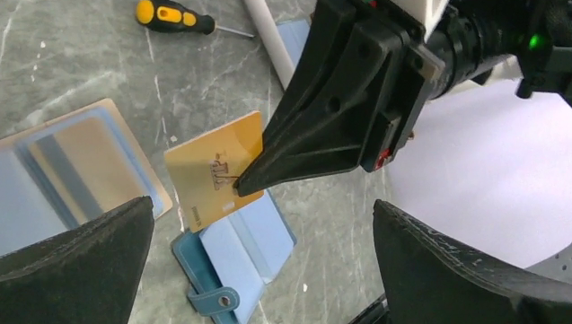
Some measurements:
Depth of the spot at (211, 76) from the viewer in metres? 0.432 meters
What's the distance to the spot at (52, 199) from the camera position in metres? 0.256 meters
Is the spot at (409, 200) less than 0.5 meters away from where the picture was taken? no
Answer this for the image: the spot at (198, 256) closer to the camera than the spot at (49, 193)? no
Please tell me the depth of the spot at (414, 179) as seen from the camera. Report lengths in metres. 0.875 meters
